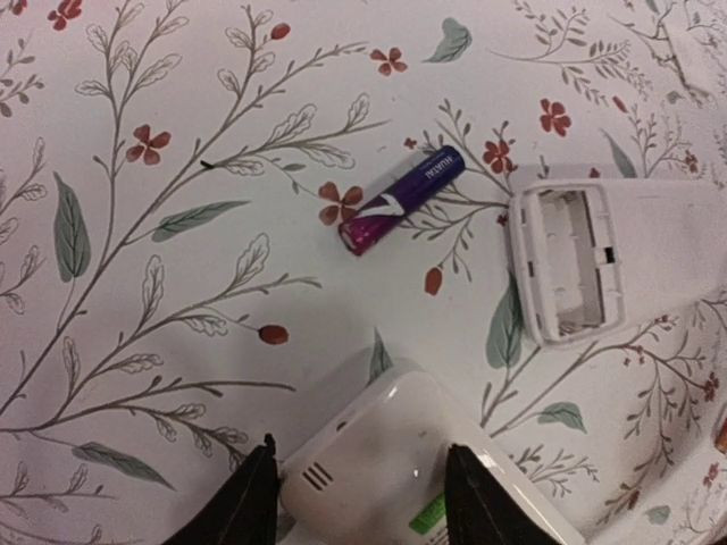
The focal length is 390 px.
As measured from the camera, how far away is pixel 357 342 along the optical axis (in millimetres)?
109

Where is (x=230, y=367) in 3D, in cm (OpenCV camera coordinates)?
(-3.6, 2.8, 10.2)

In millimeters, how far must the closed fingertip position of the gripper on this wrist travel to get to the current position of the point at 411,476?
14

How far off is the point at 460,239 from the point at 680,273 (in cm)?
9.6

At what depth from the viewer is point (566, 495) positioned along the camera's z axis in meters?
0.119

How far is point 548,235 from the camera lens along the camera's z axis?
0.399 ft

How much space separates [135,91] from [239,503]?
0.395 ft

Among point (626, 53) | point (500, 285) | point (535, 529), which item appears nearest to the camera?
point (535, 529)

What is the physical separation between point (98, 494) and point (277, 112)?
5.28 inches

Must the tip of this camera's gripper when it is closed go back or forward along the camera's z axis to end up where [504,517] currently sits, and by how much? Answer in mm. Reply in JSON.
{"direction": "back", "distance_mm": 34}

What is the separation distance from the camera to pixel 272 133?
0.109m

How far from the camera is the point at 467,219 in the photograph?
0.119 metres

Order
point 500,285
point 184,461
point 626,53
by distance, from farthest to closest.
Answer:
point 626,53, point 500,285, point 184,461

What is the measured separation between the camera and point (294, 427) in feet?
0.340

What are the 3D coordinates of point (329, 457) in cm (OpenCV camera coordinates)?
(-0.8, 4.7, 8.9)

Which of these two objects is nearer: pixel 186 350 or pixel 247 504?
pixel 247 504

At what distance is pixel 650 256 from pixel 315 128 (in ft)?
0.409

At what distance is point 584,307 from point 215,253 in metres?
0.122

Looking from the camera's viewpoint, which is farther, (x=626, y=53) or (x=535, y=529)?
(x=626, y=53)

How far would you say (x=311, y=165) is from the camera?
111 mm

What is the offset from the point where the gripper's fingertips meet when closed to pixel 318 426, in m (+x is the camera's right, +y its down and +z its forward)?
(-0.012, -0.006, 0.011)

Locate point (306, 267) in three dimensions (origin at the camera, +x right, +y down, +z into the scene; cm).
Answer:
(-1.5, 0.0, 10.8)

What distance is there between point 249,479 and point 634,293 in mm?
130

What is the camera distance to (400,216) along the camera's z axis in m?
0.106

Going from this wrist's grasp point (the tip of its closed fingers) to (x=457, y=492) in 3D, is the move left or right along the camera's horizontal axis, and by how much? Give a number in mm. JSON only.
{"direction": "right", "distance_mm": 23}

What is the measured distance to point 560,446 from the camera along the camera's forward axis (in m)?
0.120

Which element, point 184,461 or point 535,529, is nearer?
point 535,529
